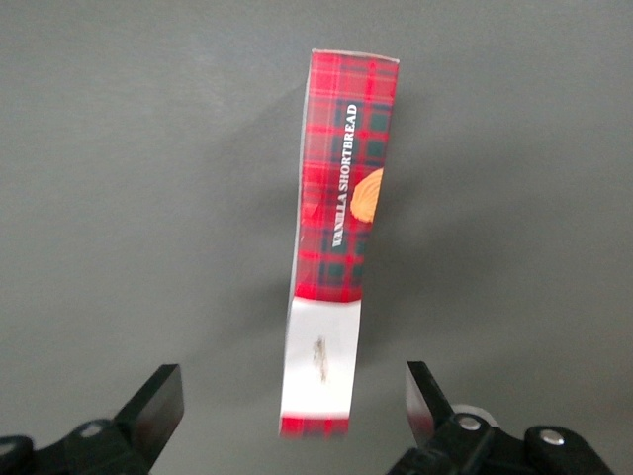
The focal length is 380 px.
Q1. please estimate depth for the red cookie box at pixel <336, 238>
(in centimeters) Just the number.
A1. 19.2

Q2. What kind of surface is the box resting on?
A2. It is resting on a plain, smooth grey surface.

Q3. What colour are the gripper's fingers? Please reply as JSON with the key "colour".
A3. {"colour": "black"}

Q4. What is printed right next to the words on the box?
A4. A picture of a golden biscuit is printed next to the words.

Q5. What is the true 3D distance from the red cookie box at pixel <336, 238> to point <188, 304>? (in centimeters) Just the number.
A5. 16.9

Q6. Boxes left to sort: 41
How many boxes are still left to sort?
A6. There are 41 boxes left to sort.

